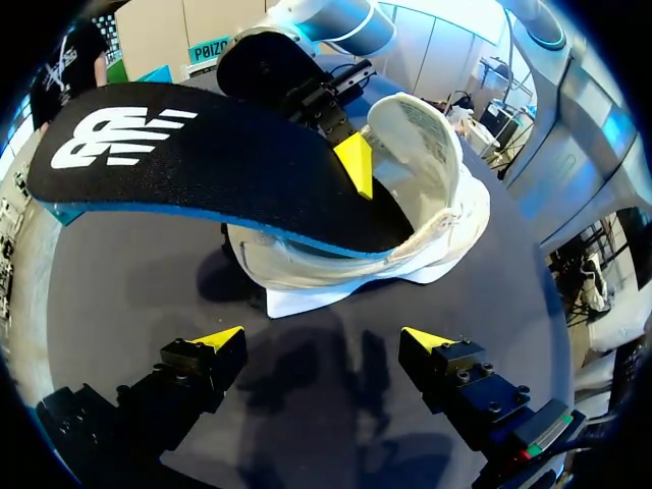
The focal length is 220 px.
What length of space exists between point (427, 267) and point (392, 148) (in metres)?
0.111

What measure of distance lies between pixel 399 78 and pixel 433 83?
1.508 ft

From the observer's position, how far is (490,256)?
0.228 m

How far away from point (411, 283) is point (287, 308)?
12.4cm

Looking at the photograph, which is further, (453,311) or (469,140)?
(469,140)

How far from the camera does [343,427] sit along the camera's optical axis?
0.140m

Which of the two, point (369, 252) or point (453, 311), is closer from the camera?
point (369, 252)

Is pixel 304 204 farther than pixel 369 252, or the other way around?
pixel 369 252

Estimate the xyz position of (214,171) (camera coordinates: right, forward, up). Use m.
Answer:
(-0.034, 0.058, 0.024)

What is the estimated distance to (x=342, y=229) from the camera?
93 mm

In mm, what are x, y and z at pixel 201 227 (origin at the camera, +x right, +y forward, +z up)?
(-143, 222, 25)

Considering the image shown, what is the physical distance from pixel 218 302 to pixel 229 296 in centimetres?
1.3

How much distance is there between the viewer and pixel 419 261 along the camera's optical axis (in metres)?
0.162

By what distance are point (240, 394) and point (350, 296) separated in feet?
0.454

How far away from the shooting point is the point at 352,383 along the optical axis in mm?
161

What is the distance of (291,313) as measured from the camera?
0.181 metres

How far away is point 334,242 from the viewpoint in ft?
0.280

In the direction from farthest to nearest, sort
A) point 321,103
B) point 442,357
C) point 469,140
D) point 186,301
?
point 469,140 > point 186,301 > point 321,103 > point 442,357

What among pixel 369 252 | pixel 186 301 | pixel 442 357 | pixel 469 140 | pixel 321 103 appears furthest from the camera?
pixel 469 140

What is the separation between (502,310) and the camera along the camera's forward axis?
194 mm

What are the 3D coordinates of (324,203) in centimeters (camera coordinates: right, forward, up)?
(0.0, 9.1, 2.0)

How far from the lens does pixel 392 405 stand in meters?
0.150

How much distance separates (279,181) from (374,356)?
16.7 cm
